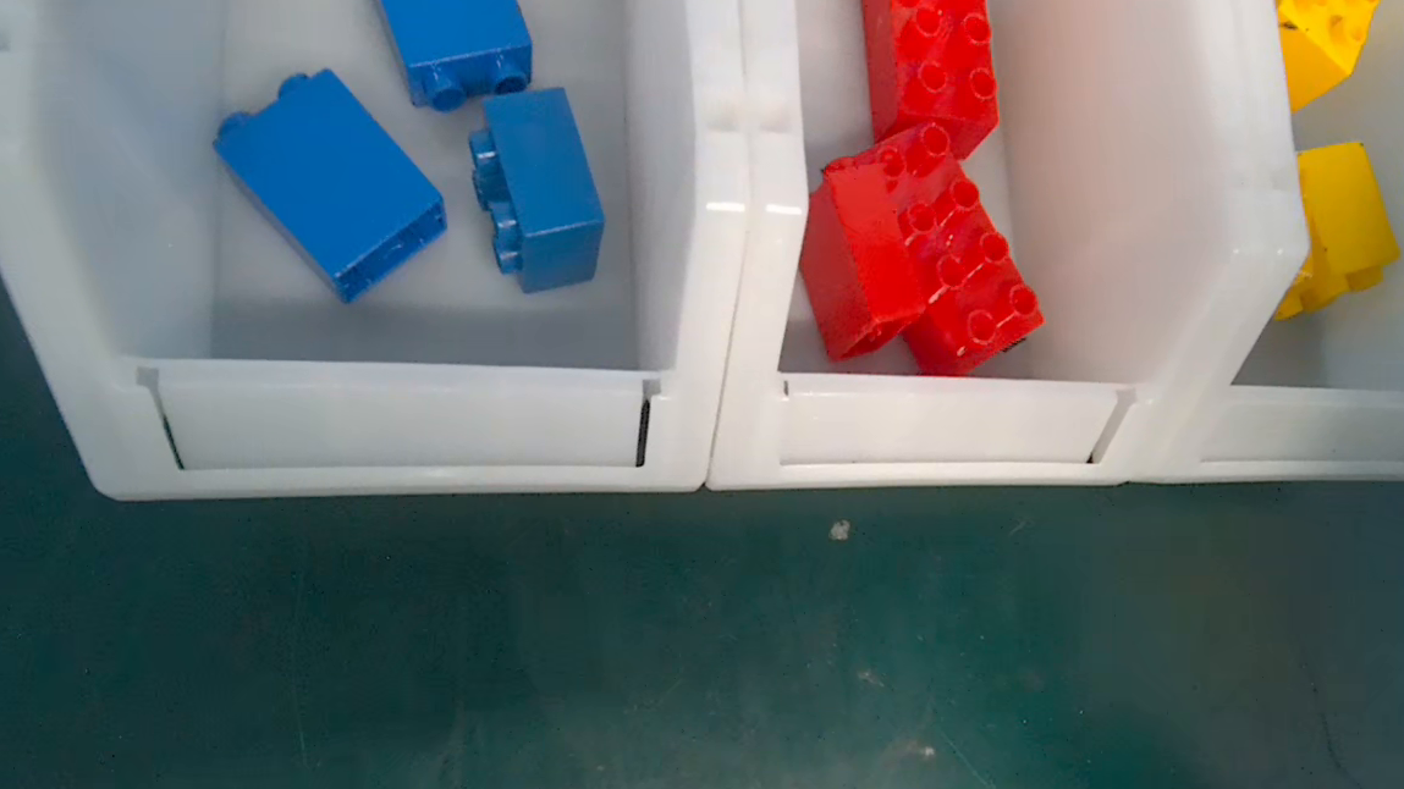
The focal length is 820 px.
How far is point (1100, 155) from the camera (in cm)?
22.0
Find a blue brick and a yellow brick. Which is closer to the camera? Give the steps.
Blue brick: at (310, 156), depth ≈ 19.1 cm
Yellow brick: at (1354, 242), depth ≈ 25.7 cm
Comparison: 19.1 < 25.7
Closer: blue brick
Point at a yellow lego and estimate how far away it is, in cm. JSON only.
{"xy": [1330, 4], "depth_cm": 25.4}
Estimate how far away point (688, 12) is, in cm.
15.4
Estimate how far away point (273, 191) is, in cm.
18.8
